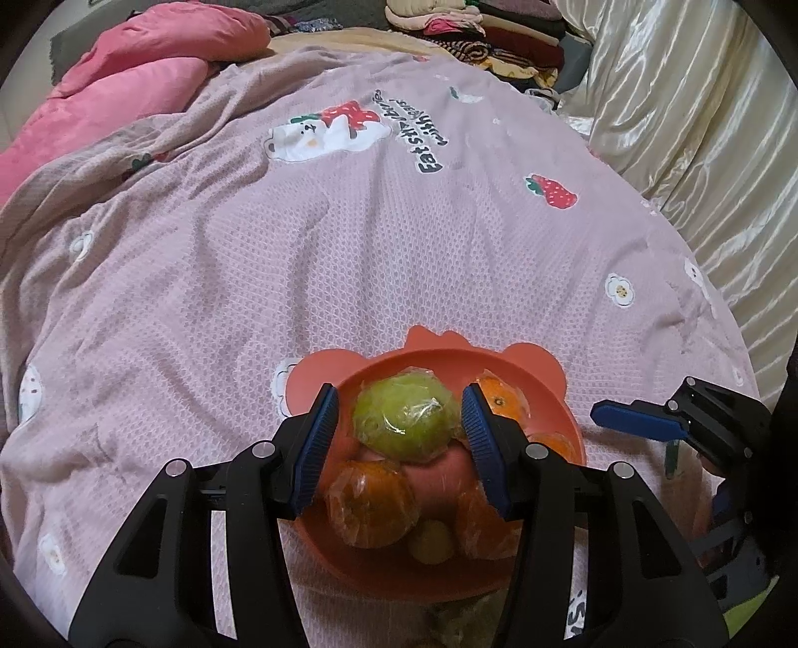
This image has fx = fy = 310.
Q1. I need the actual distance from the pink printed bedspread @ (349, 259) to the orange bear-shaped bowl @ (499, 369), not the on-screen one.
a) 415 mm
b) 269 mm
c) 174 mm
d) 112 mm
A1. d

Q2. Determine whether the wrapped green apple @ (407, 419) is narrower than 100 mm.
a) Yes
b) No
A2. a

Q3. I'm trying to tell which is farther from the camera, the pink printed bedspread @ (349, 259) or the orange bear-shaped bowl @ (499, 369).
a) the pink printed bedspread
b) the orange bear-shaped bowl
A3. a

